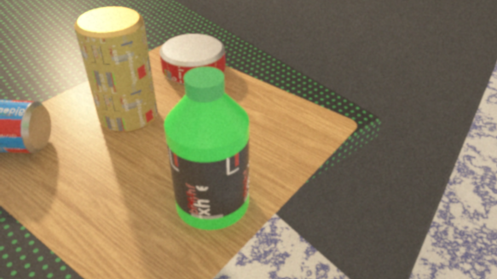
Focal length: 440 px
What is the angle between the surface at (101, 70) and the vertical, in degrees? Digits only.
0
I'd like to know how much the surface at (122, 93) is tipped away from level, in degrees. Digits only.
90
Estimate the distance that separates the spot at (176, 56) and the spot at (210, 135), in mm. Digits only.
257
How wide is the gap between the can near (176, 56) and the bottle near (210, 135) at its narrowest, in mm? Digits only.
165
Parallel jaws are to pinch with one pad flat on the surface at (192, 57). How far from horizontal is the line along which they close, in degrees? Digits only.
89
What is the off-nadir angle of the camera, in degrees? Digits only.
50
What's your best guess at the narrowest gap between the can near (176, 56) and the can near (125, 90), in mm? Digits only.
49
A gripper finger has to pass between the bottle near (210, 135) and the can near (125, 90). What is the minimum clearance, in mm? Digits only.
102
